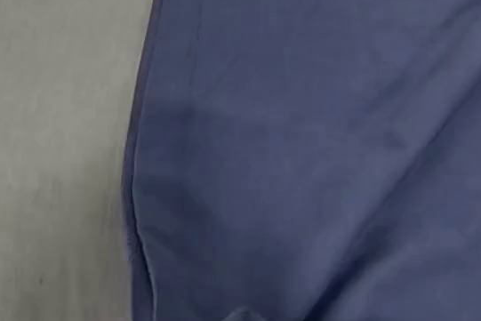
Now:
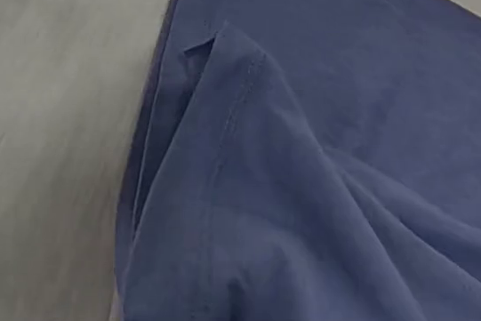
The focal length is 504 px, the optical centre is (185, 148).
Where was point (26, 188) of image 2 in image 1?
[34, 84]
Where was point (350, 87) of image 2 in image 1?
out of view
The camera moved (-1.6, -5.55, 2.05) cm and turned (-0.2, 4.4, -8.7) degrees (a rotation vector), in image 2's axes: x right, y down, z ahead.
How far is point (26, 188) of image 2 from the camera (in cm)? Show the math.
Match in image 1: (34, 84)
Lens distortion: too large to triangulate
Estimated depth ≈ 18.9 cm
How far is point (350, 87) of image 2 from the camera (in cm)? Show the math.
Match in image 1: out of view, so can't triangulate
Estimated depth ≈ 25.7 cm
